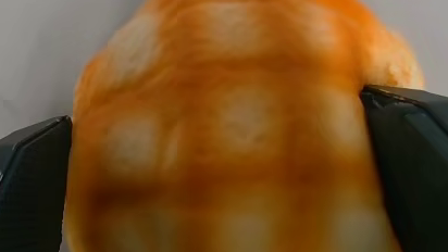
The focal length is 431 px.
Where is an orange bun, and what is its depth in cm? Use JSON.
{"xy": [237, 159], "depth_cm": 7.7}
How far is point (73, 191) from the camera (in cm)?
9.2
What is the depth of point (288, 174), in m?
0.077
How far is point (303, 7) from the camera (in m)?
0.093
